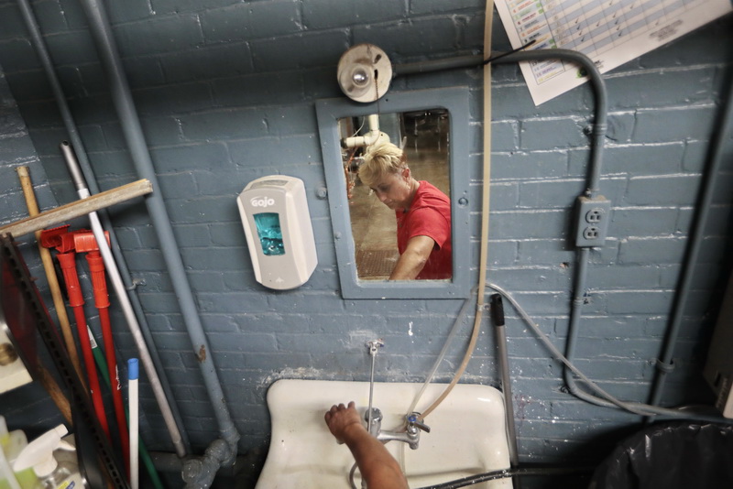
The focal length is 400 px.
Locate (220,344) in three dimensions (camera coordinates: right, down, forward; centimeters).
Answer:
(-51, 35, 140)

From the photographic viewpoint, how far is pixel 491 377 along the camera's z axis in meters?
1.28

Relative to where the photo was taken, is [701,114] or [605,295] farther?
[605,295]

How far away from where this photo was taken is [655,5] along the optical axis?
0.85 m

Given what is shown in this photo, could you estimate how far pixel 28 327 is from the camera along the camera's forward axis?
3.21ft

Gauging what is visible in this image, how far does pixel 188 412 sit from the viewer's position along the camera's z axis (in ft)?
5.13

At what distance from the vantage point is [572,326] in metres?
1.15

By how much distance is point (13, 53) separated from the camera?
111cm

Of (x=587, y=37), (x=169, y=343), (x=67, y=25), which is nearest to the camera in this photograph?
(x=587, y=37)

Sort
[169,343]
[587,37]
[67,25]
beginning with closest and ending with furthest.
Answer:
[587,37] < [67,25] < [169,343]

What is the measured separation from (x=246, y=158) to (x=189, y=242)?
35cm

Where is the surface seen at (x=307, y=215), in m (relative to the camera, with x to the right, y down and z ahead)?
(-0.17, -0.08, 1.12)

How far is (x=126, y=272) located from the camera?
1311mm

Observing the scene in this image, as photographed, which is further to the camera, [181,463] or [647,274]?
[181,463]

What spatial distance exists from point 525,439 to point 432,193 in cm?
89

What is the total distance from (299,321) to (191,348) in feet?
1.42

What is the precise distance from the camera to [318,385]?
1355 mm

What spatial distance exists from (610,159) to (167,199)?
48.0 inches

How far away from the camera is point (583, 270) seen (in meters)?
1.07

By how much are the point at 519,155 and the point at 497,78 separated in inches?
7.6

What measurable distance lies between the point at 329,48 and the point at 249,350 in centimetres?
99

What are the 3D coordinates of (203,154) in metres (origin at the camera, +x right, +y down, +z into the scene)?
(-0.46, -0.26, 1.14)

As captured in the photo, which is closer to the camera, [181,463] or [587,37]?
[587,37]
